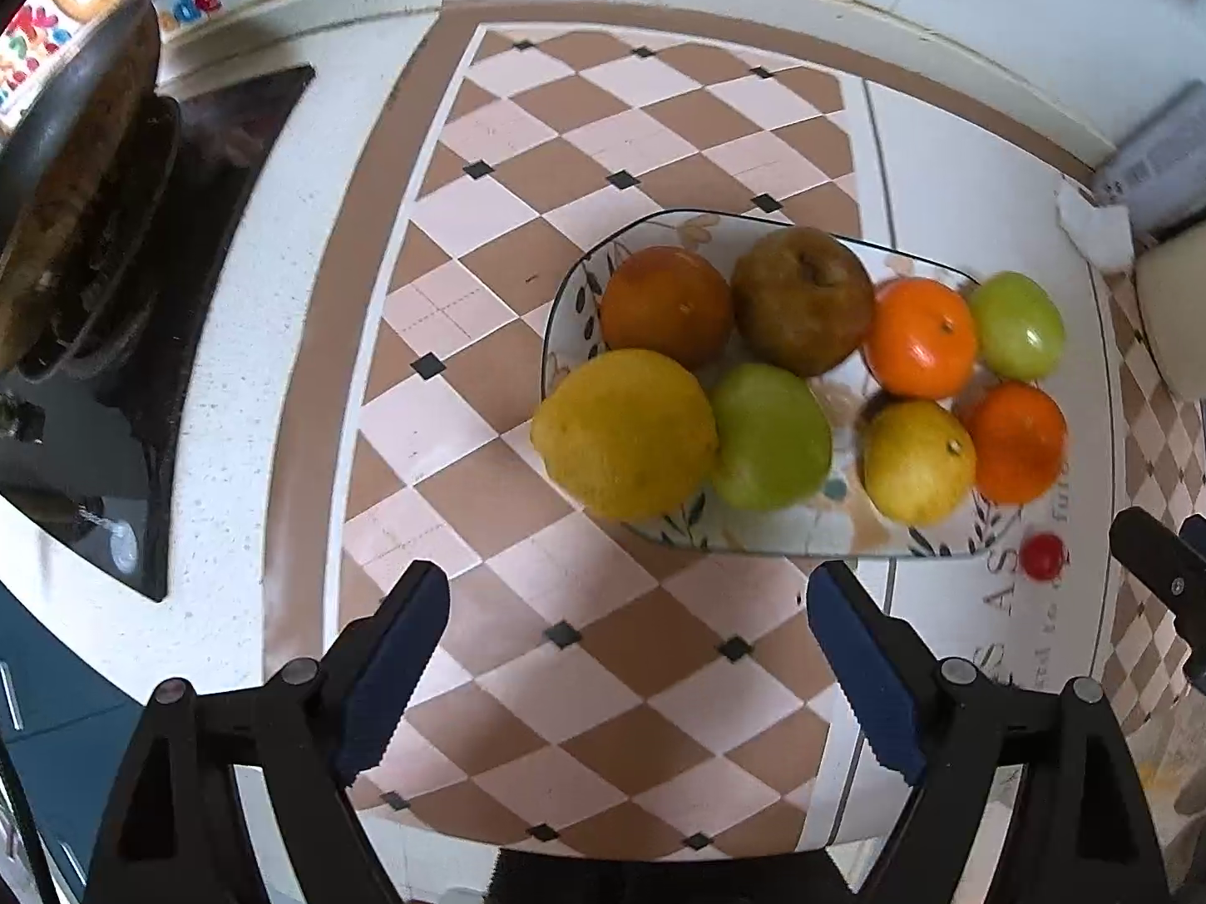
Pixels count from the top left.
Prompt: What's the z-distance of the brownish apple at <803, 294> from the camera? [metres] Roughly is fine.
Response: 0.19 metres

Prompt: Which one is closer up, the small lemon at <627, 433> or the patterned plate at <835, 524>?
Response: the small lemon

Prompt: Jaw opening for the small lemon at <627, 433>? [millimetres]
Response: 58 millimetres

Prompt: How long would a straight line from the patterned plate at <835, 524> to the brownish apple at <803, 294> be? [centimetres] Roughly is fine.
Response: 11 centimetres

